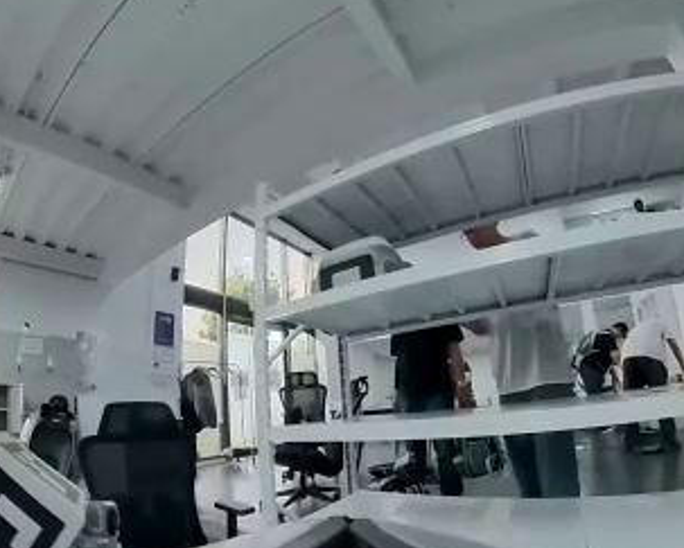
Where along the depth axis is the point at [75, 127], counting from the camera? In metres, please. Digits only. 1.92
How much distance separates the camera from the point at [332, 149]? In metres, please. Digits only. 2.14
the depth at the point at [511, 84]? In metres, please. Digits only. 1.63
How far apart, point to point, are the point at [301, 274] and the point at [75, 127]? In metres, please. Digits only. 5.05
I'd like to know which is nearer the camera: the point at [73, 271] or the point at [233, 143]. point at [233, 143]
